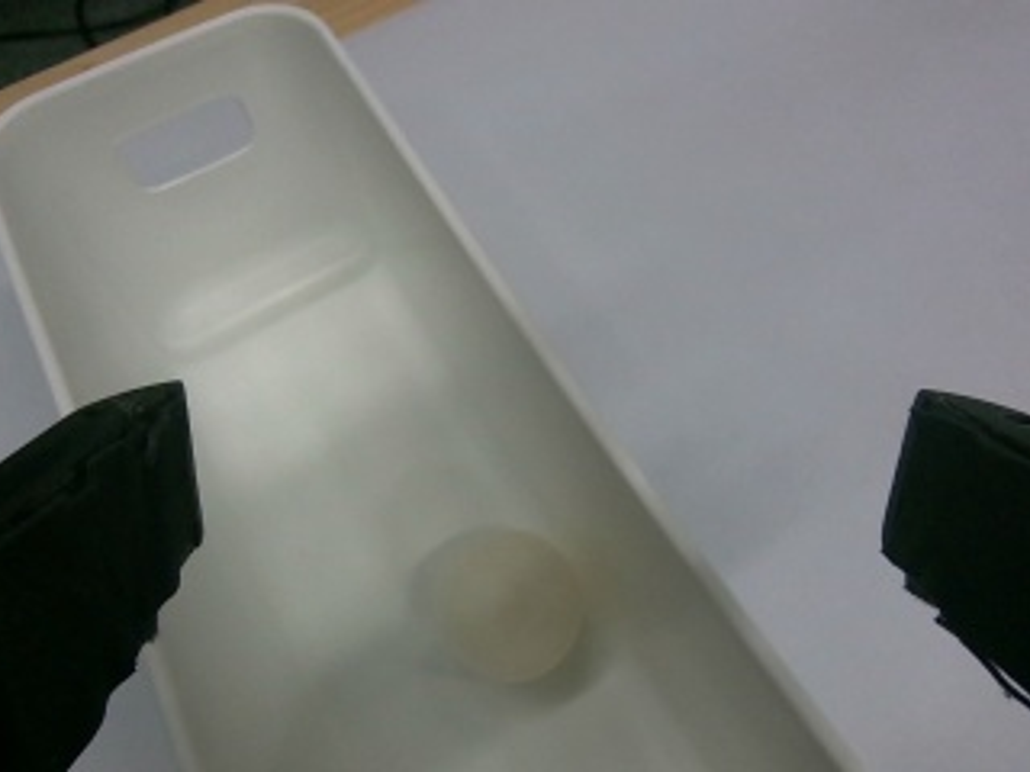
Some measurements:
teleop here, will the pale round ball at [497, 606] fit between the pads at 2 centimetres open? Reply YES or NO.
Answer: NO
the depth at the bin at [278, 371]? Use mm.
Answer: 251 millimetres
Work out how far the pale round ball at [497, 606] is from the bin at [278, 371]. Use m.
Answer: 0.113 metres
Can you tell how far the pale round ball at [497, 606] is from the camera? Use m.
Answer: 0.212 metres
